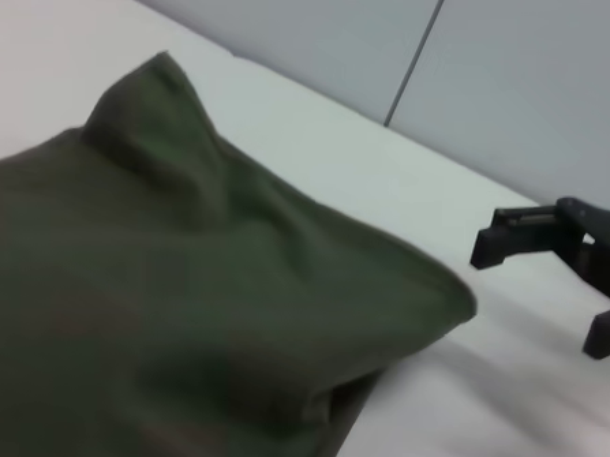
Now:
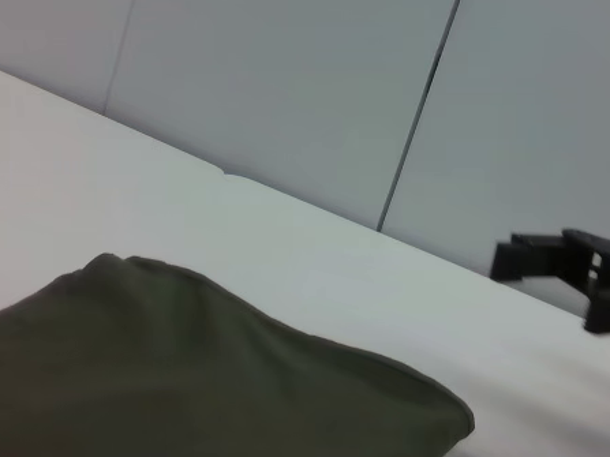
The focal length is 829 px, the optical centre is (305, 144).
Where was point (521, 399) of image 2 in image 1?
[523, 292]
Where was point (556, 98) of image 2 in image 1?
[583, 1]
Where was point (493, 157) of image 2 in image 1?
[511, 58]
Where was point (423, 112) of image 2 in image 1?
[443, 6]
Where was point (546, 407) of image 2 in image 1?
[546, 302]
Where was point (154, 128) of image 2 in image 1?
[163, 5]
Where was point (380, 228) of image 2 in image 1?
[387, 123]
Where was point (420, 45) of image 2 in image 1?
out of view
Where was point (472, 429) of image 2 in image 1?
[474, 314]
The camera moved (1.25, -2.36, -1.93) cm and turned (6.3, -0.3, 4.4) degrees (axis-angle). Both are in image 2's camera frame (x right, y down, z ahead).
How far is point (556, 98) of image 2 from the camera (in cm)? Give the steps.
Same point in image 1: (583, 1)
Lens distortion: small
With the camera's turn undone = (583, 1) rotated by (-6.3, 0.3, -4.4) degrees = (576, 73)
Parallax in y = 73 - 98 = -25 px
Pixels from centre = 73 - 144 = -71 px
Depth = (focal length × move down - pixels from centre × move ahead) / parallax = (829 × (-2.36) - (-71) × (-1.93)) / (-25) = (-1956.44 - 137.03) / (-25) = -2093.47 / (-25) = 83.7 cm
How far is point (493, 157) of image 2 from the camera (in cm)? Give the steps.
Same point in image 1: (511, 58)
Lens distortion: small
With the camera's turn undone = (511, 58) rotated by (-6.3, 0.3, -4.4) degrees = (511, 134)
Parallax in y = 134 - 157 = -23 px
Pixels from centre = 134 - 144 = -10 px
Depth = (focal length × move down - pixels from centre × move ahead) / parallax = (829 × (-2.36) - (-10) × (-1.93)) / (-23) = (-1956.44 - 19.3) / (-23) = -1975.74 / (-23) = 85.9 cm
